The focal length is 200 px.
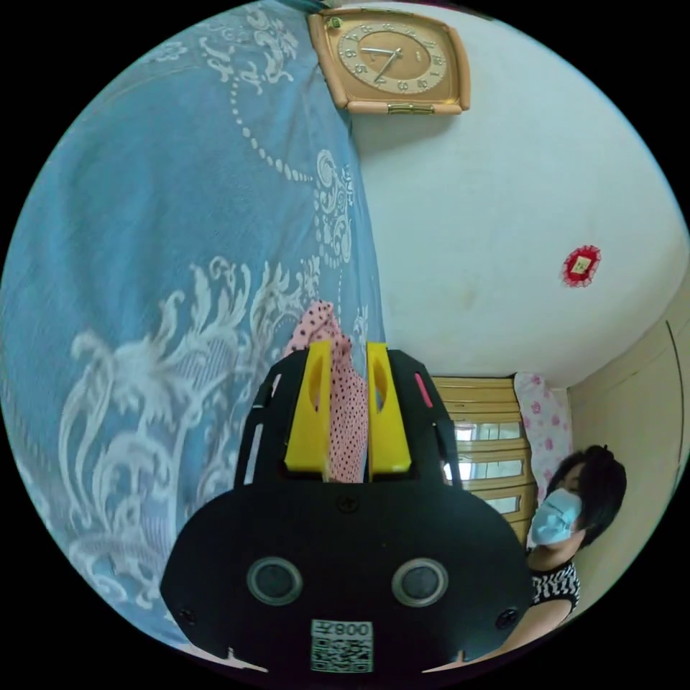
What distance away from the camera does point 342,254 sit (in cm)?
39.1

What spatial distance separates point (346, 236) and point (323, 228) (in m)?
0.127

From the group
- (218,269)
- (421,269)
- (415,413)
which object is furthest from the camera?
(421,269)

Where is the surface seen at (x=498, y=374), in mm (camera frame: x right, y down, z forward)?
(1510, 235, 1689)

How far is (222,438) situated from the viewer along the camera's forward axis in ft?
0.414

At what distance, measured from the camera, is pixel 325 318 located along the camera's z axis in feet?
0.974

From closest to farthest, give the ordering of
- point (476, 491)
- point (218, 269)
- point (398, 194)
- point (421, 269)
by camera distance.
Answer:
point (218, 269) < point (398, 194) < point (421, 269) < point (476, 491)

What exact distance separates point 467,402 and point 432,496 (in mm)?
1996

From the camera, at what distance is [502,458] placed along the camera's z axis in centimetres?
135.8

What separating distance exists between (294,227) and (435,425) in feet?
0.792

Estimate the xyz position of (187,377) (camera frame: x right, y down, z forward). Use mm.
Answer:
(-98, 16, 100)

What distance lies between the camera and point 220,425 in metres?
0.124

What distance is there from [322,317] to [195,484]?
0.807ft

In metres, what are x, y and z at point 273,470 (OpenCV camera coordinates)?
(-0.025, 0.040, 0.059)

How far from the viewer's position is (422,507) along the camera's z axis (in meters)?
0.045

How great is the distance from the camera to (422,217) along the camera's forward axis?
608mm

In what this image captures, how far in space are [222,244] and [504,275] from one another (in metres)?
1.071

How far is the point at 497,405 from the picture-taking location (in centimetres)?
156.0

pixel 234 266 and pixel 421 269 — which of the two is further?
pixel 421 269

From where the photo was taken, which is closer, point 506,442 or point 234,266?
point 234,266

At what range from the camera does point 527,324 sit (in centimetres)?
98.2

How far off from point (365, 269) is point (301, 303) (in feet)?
1.374

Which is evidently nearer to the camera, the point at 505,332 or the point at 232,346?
the point at 232,346
